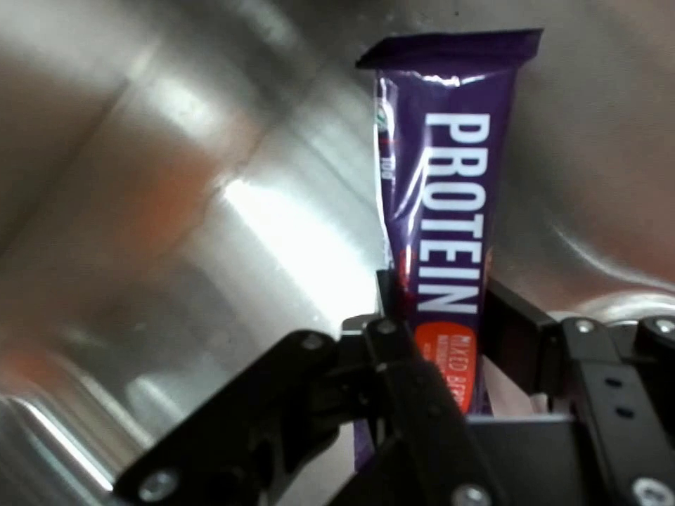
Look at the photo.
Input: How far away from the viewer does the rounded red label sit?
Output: 14.5 cm
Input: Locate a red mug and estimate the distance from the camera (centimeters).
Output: I can't answer that: there isn't a red mug in the photo.
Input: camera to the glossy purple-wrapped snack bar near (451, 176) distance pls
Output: 12.8 cm
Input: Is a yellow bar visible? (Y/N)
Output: N
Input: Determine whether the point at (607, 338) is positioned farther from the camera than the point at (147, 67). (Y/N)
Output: N
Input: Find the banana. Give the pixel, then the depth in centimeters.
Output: I can't spot any banana.
